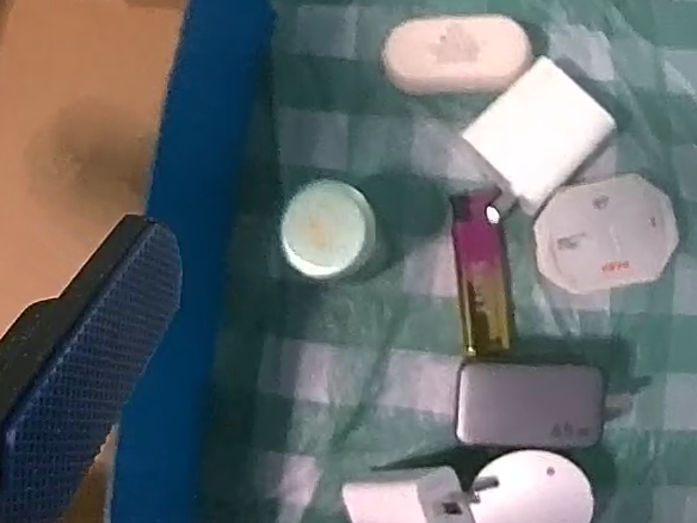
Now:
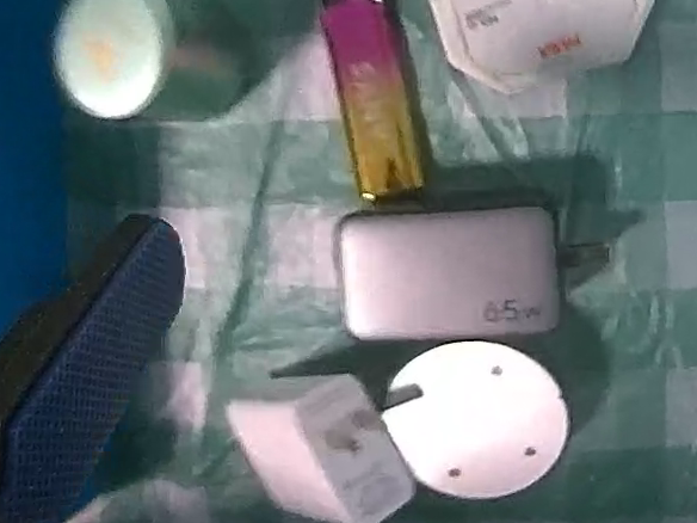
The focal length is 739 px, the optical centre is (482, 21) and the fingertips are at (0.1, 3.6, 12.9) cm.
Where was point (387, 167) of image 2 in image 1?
[486, 333]
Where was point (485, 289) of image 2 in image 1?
[554, 415]
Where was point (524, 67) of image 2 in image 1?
[590, 278]
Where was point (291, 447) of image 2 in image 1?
[406, 511]
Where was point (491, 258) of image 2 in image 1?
[560, 395]
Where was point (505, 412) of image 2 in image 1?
[551, 500]
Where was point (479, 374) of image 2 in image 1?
[538, 472]
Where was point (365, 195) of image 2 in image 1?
[469, 349]
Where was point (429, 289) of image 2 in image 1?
[516, 412]
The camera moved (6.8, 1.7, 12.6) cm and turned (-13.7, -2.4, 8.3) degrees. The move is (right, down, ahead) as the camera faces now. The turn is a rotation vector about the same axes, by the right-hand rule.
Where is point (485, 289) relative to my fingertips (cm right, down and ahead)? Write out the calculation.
Match in image 1: (554, 415)
Lens distortion: too large to triangulate
Depth by eye: about 22.3 cm
Right of the camera: about 0.1 cm
Down from the camera: about 8.5 cm
Offset = (right, down, depth) - fingertips = (0.1, 8.5, 22.3) - (0.1, 3.6, 12.9) = (0.0, 4.9, 9.4) cm
Between the fingers? no
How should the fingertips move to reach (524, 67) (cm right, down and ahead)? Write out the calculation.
Match in image 1: (590, 278)
Lens distortion: too large to triangulate
Depth by eye: about 24.7 cm
Right of the camera = (x - centre x) * depth / focal length = (524 - 482) * 24.7 / 739 = 1.4 cm
Down from the camera = (y - centre y) * depth / focal length = (67 - 21) * 24.7 / 739 = 1.5 cm
Offset = (right, down, depth) - fingertips = (1.4, 1.5, 24.7) - (0.1, 3.6, 12.9) = (1.3, -2.1, 11.8) cm
Between the fingers? no
